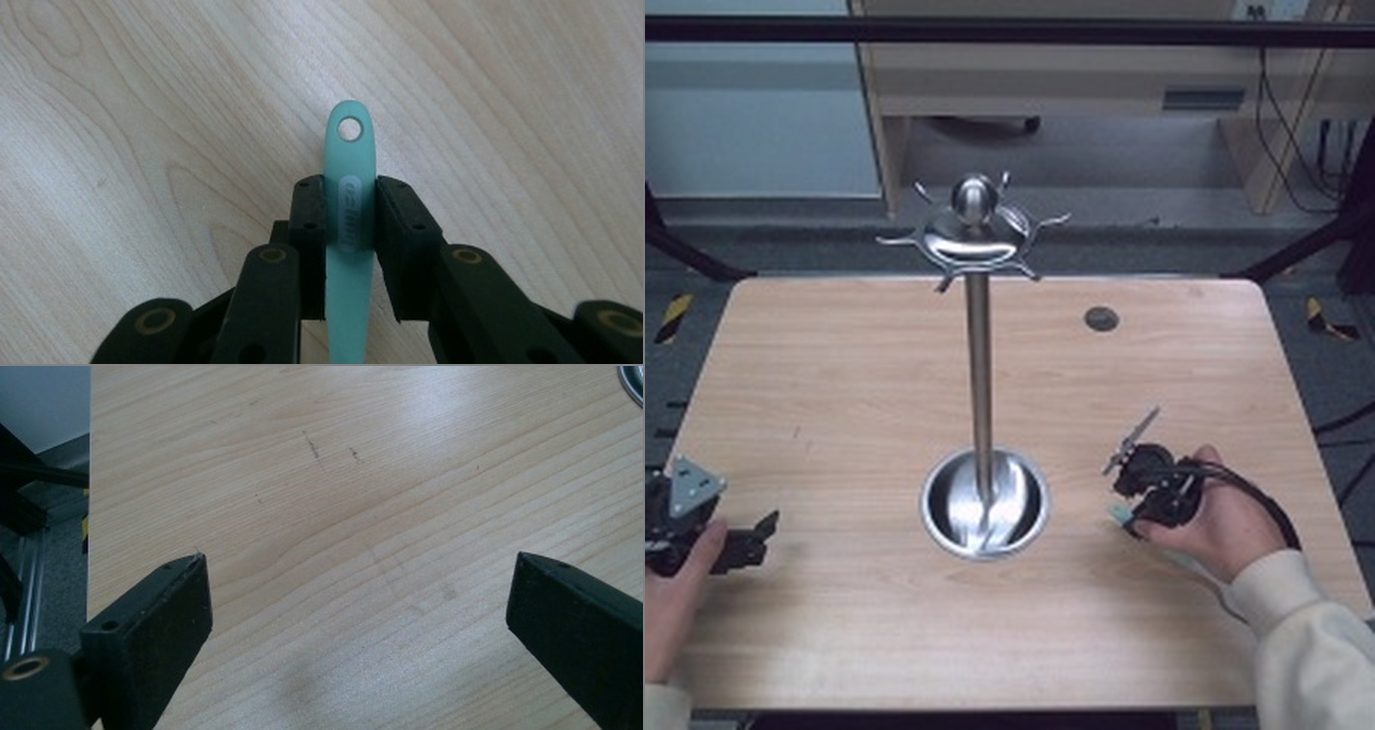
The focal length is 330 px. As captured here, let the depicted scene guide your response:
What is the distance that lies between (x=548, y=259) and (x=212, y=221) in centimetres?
13.8

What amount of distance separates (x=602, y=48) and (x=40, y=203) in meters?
0.229

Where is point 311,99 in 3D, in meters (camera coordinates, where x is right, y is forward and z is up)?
(-0.004, 0.128, 0.032)

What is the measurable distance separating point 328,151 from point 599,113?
0.119 meters

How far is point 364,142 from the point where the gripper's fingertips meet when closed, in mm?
25

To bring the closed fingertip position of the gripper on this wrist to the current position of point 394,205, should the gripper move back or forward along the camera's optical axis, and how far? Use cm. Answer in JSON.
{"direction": "back", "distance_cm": 2.6}

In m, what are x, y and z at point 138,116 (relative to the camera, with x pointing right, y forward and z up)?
(-0.069, 0.125, 0.025)

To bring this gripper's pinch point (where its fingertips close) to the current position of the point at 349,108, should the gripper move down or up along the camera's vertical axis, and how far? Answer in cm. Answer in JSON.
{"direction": "up", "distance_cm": 2.8}

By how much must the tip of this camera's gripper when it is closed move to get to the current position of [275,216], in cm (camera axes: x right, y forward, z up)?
(-2.7, 1.7, -0.7)

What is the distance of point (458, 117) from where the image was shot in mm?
131

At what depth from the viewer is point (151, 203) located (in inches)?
4.98

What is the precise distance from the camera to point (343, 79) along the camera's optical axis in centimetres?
12.8

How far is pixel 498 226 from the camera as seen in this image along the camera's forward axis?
0.442 ft

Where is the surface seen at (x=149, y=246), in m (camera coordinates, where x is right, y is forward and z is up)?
(-0.067, 0.127, -0.025)

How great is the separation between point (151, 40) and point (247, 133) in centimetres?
5.0

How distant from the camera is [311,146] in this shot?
129 mm

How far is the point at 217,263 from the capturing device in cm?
12.9

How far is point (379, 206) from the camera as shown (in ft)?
0.310

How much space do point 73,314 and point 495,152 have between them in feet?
0.585

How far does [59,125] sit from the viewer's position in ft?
0.404

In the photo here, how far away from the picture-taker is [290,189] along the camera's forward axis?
129 millimetres

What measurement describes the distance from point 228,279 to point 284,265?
0.238 ft
